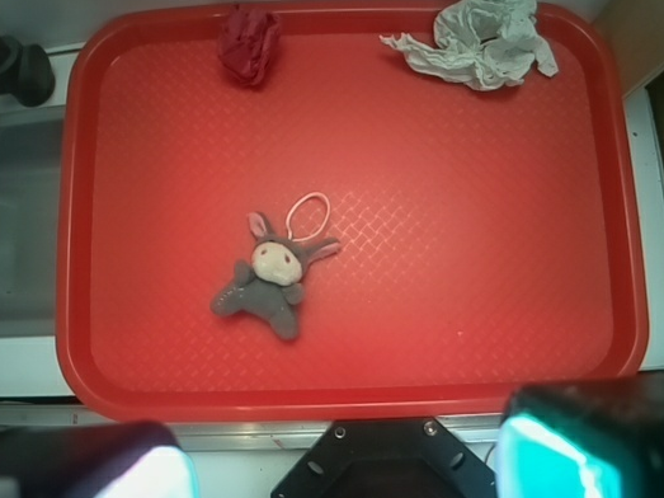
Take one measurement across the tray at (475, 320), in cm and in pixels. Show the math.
Real span ≈ 40.9 cm
Edges: (60, 217), (635, 203)
Span in the image = √((635 − 60)² + (217 − 203)²) = 575 px
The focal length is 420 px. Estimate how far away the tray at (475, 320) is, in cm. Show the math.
Depth = focal length × real span ÷ span in the image = 420 × 40.9 ÷ 575 = 29.9 cm
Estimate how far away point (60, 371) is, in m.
0.291
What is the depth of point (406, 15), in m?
0.298
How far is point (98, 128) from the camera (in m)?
0.303
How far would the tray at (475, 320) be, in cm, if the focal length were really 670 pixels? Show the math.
Depth = focal length × real span ÷ span in the image = 670 × 40.9 ÷ 575 = 47.7 cm
